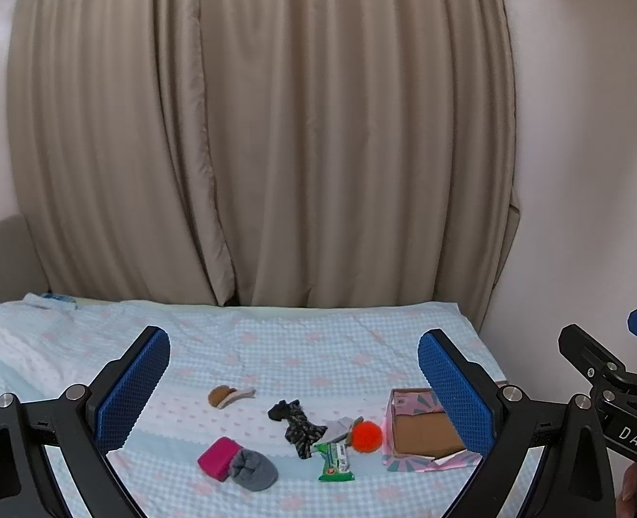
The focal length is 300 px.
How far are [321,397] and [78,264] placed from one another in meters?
1.241

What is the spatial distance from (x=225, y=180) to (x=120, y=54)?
634mm

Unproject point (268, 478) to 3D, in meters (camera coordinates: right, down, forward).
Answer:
(-0.093, 0.458, 0.486)

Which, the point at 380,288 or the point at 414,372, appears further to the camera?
the point at 380,288

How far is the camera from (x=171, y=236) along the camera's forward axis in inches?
38.60

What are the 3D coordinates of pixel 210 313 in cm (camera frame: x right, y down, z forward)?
(-40.9, 21.2, 106.5)

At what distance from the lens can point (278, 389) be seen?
764mm

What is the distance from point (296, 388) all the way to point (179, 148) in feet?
2.774

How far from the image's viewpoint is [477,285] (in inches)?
44.30

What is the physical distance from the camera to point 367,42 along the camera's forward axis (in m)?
0.736

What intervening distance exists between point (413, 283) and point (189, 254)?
0.853 meters

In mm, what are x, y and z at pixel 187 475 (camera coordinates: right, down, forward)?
(-278, 491, 482)

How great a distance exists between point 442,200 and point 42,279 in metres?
1.948

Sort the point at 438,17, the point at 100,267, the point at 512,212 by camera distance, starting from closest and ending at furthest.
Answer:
the point at 438,17, the point at 512,212, the point at 100,267

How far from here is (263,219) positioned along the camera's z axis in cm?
99.2

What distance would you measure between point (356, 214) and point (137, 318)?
94.0cm

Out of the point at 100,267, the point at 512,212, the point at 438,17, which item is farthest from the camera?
the point at 100,267

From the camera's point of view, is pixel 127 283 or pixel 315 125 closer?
pixel 315 125

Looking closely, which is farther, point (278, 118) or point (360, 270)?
point (360, 270)

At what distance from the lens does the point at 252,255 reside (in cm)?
106.9

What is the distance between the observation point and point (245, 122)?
87.0 centimetres

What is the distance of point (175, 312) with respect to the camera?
1.063 m

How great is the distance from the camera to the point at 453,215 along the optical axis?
1036 millimetres
